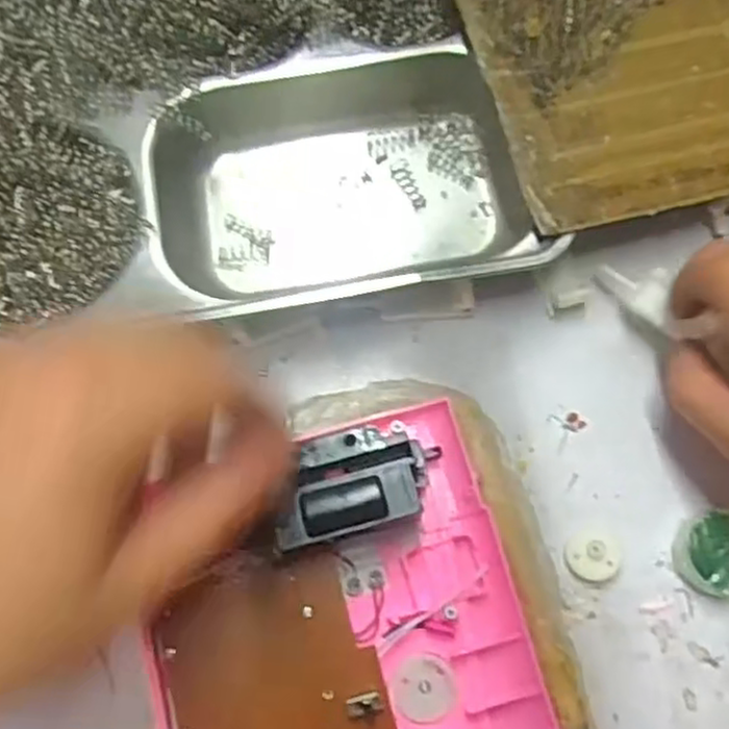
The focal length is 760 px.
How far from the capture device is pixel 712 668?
0.997 ft

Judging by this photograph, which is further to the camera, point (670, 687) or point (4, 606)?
point (670, 687)

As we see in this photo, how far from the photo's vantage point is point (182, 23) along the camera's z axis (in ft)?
1.061

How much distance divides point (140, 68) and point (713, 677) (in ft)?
1.127

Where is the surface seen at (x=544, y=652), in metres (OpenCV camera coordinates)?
(0.063, 0.101, 0.266)

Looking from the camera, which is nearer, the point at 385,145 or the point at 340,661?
the point at 340,661

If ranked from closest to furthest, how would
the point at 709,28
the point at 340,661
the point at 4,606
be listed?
the point at 4,606, the point at 340,661, the point at 709,28

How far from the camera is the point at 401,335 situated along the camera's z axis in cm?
34.1

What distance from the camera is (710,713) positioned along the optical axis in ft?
0.984

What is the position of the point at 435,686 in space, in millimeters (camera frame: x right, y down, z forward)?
(26, 116, 274)

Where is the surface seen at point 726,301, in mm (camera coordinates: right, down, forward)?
(124, -22, 260)

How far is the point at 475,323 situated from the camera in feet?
1.118

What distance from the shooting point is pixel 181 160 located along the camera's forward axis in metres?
0.333

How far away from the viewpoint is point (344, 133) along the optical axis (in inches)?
14.02

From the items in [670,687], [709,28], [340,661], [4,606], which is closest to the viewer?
[4,606]

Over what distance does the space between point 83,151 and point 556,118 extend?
195 mm

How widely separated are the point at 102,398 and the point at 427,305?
0.188 m

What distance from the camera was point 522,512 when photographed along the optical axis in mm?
289

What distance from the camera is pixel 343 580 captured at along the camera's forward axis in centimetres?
28.1

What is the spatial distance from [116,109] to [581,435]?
242mm

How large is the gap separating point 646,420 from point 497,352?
2.76 inches

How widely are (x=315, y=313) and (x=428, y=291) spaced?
0.051 m

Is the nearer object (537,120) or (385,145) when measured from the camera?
(537,120)
